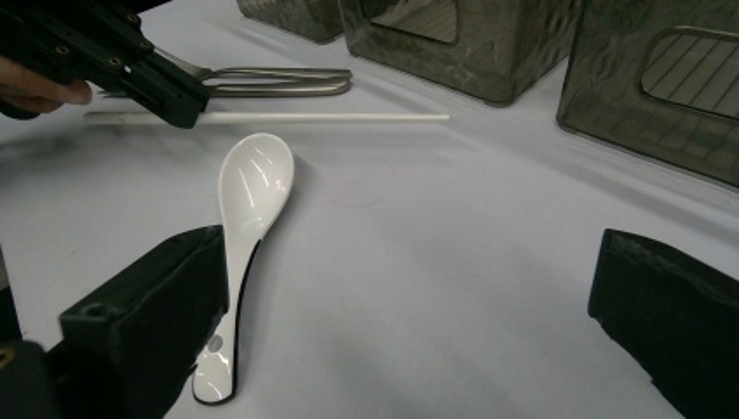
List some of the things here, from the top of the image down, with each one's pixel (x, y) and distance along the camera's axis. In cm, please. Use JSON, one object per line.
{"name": "gray transparent plastic container", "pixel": [492, 51], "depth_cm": 20.9}
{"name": "metal fork", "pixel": [274, 81], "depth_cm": 30.1}
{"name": "gray transparent plastic container", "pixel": [657, 117], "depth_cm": 16.9}
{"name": "white spoon", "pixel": [257, 173], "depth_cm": 20.3}

